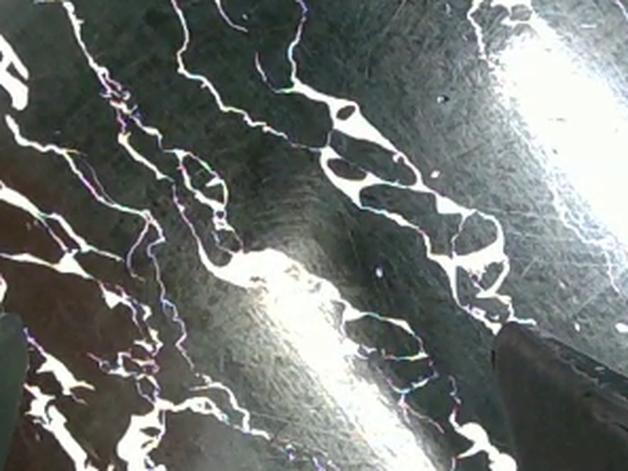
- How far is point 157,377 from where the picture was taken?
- Roughly 30.6cm.
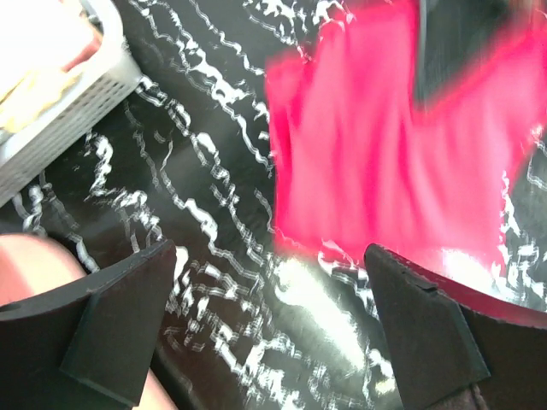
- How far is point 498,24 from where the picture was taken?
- Roughly 21.4cm.
